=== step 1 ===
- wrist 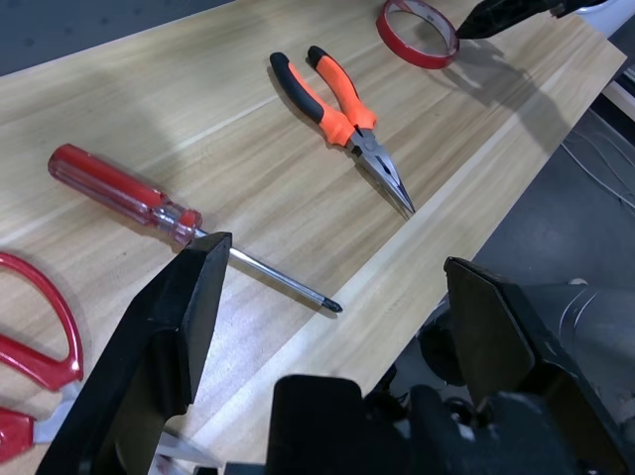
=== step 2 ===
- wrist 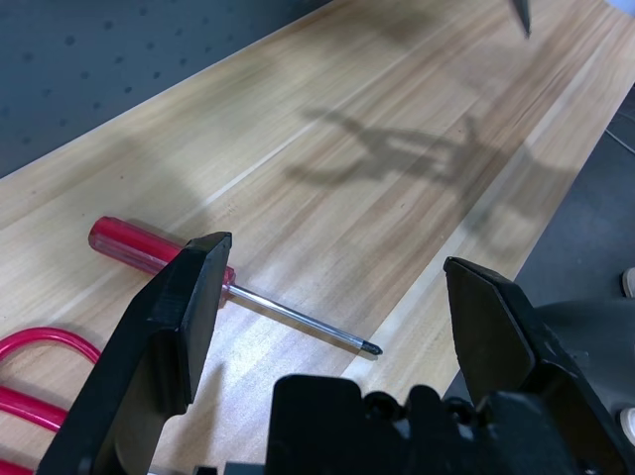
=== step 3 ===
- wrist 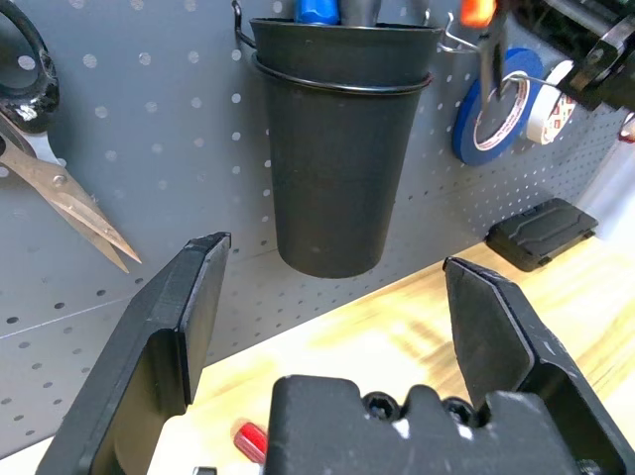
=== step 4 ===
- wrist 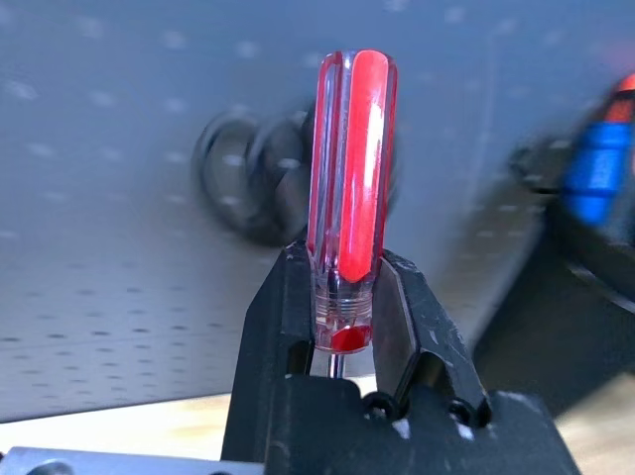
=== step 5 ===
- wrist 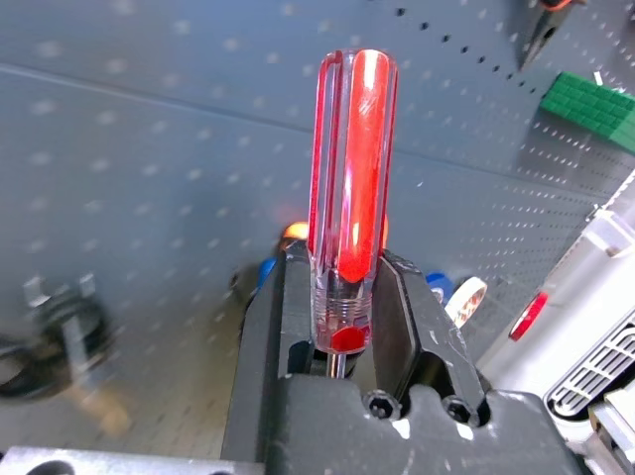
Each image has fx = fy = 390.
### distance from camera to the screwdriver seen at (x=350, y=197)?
~11.3 centimetres.

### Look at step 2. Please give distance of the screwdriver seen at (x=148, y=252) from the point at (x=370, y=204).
~15.0 centimetres.

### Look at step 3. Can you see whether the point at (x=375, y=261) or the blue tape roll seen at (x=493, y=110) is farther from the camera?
The blue tape roll seen at (x=493, y=110).

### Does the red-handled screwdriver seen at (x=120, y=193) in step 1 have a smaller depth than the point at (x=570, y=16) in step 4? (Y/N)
N.

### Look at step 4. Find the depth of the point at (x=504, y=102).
~18.5 centimetres.

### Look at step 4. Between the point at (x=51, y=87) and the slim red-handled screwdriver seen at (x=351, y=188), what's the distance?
~11.2 centimetres.

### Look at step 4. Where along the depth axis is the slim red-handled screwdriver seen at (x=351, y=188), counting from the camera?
~10.9 centimetres.

